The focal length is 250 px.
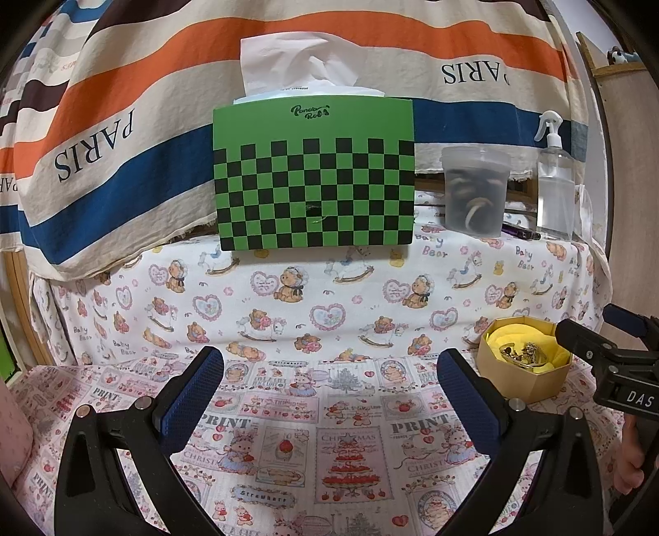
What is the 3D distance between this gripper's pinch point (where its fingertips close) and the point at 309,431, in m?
0.11

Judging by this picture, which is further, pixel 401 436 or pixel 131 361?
pixel 131 361

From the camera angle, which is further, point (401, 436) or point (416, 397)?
point (416, 397)

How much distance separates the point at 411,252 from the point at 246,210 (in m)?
0.16

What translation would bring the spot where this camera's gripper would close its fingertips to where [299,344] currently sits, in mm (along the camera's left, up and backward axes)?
(32, -43, -145)

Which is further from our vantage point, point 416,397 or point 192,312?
point 192,312

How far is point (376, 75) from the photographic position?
24.7 cm

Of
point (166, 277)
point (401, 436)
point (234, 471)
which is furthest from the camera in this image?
point (166, 277)

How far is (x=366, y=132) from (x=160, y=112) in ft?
0.69

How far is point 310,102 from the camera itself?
0.17 metres

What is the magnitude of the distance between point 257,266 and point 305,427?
156 mm

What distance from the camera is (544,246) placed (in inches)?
9.22

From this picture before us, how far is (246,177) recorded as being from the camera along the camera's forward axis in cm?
19.1

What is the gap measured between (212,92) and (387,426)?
37.5 cm

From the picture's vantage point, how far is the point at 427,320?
0.861ft

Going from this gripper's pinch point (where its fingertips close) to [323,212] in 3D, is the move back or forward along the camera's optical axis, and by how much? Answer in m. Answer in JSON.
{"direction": "forward", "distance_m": 0.074}

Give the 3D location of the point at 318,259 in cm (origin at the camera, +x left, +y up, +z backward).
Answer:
(0.9, 1.5, -23.9)

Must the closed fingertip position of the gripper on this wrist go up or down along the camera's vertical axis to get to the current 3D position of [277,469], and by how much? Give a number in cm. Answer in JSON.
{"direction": "down", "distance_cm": 10.8}

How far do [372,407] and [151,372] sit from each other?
0.865 ft

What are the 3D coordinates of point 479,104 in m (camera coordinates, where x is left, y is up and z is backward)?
(-0.213, 0.241, -0.247)

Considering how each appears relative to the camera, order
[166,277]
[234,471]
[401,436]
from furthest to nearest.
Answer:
[166,277] > [401,436] > [234,471]

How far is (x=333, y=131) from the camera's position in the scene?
0.18m

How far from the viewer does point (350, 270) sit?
0.24 meters

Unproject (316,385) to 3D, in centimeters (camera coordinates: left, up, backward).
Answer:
(1.2, -11.2, -24.1)

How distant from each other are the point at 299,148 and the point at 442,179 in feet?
0.84

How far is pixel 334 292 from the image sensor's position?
9.81 inches

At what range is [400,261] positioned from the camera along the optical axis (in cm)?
24.0
